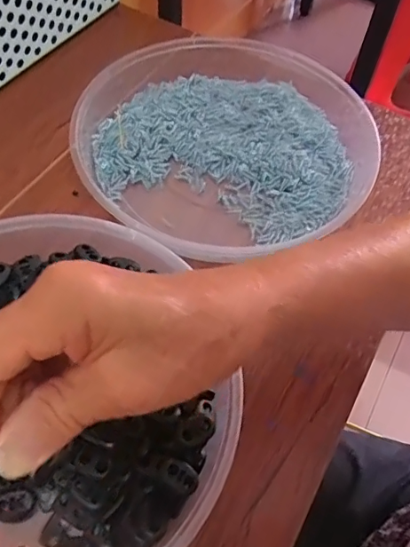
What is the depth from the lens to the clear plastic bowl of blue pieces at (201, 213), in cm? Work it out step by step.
Opposite edges: (70, 147), (380, 147)
Actual size across the line of sight ≈ 26.0 cm
Size in the image = 380 - 70 = 310 px
Focal length ≈ 500 px
Depth = focal length · actual size / size in the image = 500 · 26.0 / 310 = 41.9 cm
